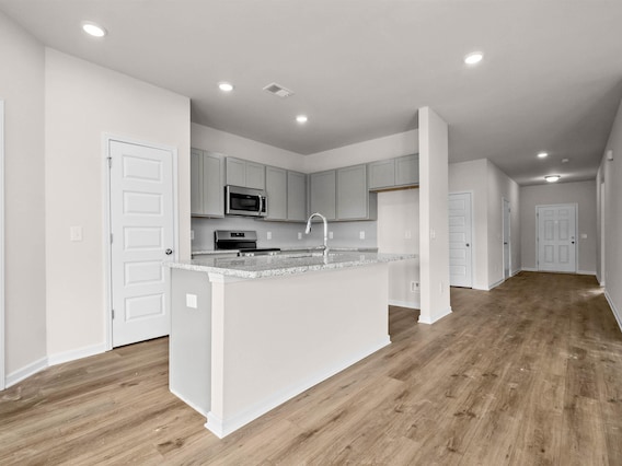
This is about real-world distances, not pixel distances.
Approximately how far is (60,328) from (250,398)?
1965 mm

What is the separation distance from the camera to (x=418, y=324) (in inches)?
160

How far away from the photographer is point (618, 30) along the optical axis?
2576 mm

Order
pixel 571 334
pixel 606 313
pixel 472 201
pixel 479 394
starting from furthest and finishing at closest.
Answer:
pixel 472 201
pixel 606 313
pixel 571 334
pixel 479 394

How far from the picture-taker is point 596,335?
363cm

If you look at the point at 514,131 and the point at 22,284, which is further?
the point at 514,131

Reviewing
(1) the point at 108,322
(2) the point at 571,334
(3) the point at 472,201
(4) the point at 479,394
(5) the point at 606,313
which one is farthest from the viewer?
(3) the point at 472,201

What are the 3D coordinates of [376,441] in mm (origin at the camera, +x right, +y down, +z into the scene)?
(351, 1128, 1766)

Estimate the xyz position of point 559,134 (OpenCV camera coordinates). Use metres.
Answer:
(3.83, -1.53, 5.09)

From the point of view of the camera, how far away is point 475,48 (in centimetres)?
281

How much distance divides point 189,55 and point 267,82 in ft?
2.68

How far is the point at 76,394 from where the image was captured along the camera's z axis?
2235mm

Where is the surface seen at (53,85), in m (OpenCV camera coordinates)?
(-2.21, -1.26, 2.76)

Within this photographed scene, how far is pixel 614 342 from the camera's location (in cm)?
336

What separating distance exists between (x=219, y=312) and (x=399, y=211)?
4039 mm

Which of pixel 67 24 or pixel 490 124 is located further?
pixel 490 124

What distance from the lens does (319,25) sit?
8.15ft

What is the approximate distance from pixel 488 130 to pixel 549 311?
279 cm

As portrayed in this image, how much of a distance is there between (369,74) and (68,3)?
8.13 ft

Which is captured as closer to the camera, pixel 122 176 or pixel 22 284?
pixel 22 284

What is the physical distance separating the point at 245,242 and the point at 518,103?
4104 millimetres

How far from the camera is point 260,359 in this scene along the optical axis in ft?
6.66

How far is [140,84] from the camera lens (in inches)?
129
